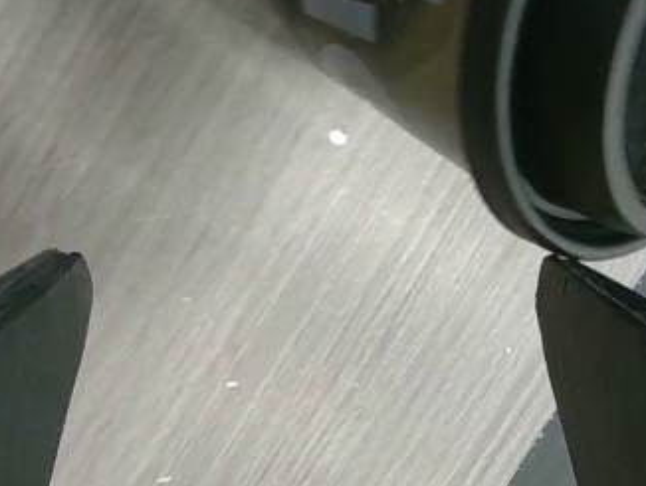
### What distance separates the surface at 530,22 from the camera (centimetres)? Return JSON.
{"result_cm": 11.5}

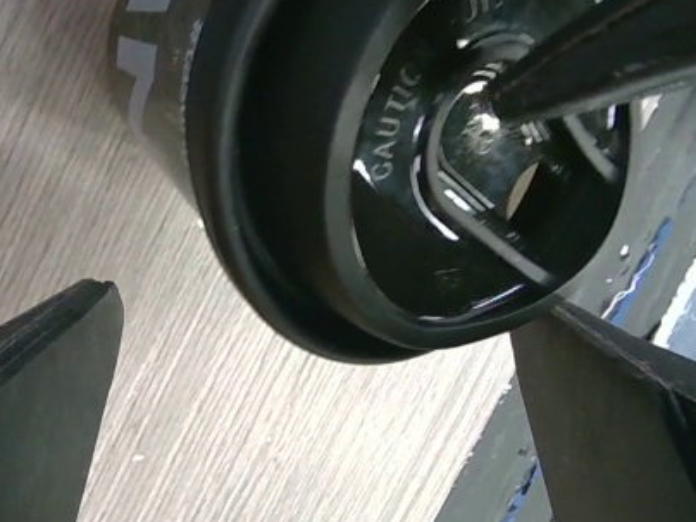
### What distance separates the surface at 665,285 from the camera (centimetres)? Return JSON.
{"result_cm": 38.7}

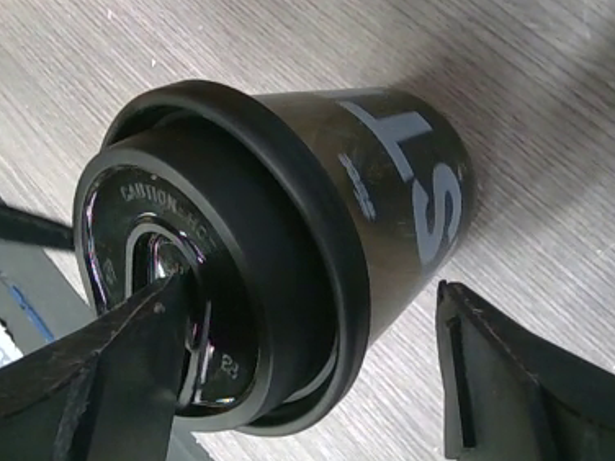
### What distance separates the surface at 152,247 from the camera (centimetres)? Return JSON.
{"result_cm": 14.7}

